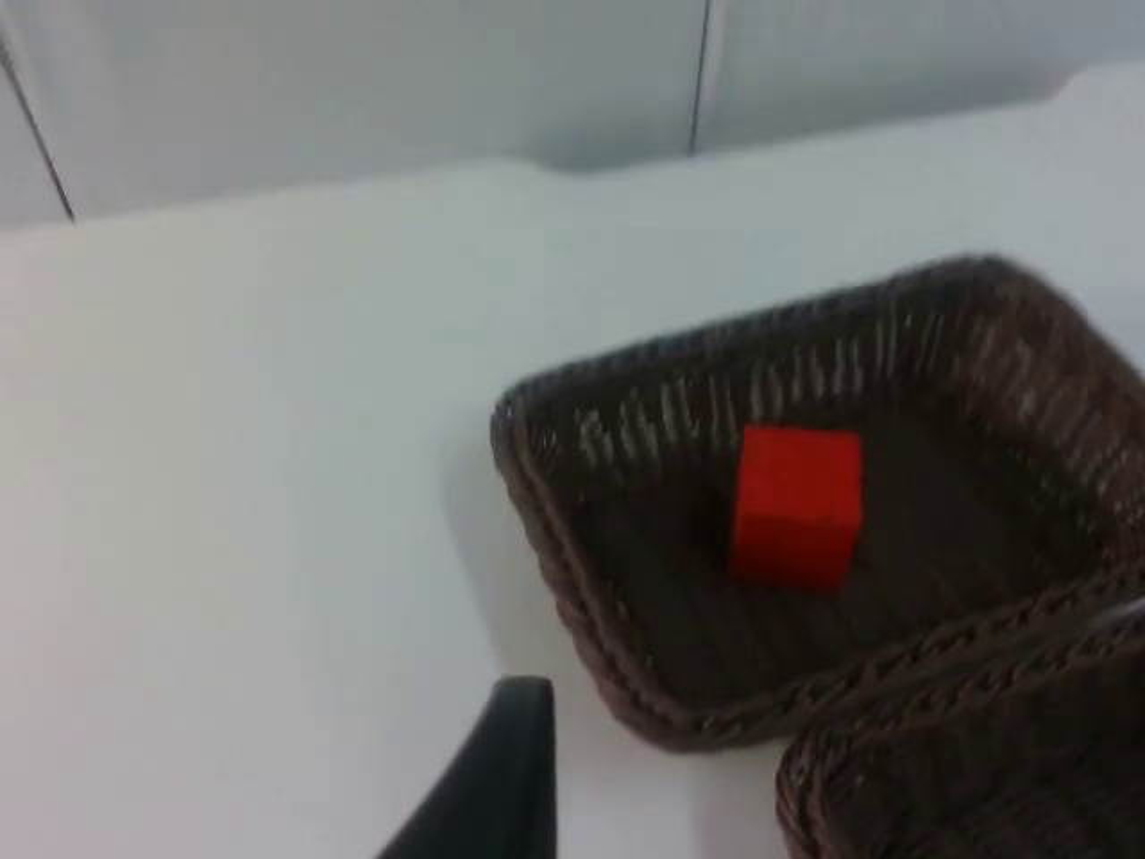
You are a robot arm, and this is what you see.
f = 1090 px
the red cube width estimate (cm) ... 5.1
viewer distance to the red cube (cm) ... 46.3
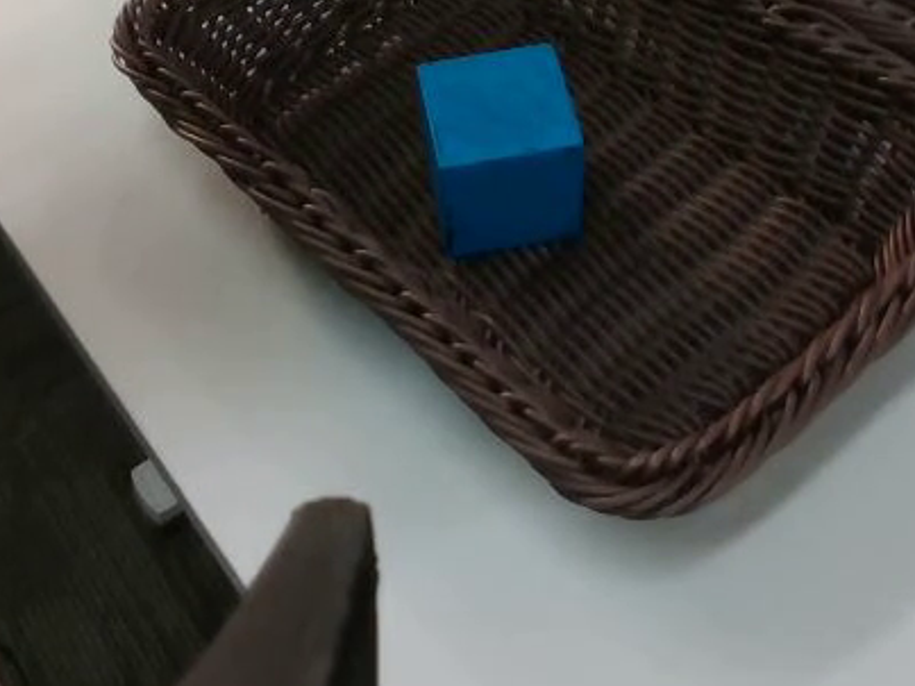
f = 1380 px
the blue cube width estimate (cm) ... 5.0
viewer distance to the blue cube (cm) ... 45.1
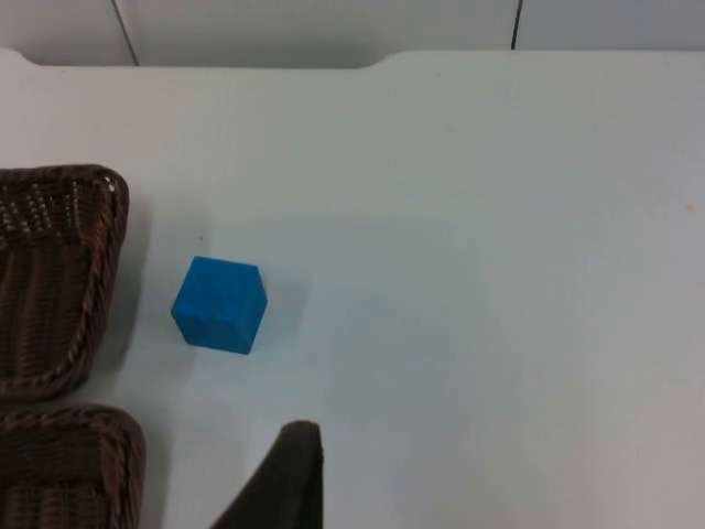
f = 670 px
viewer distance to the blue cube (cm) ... 46.9
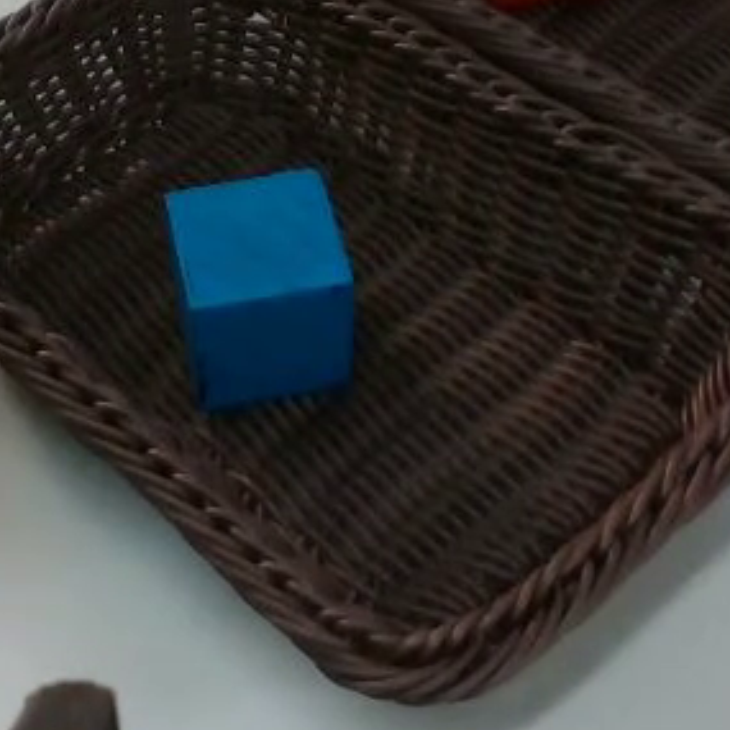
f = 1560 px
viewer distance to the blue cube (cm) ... 45.1
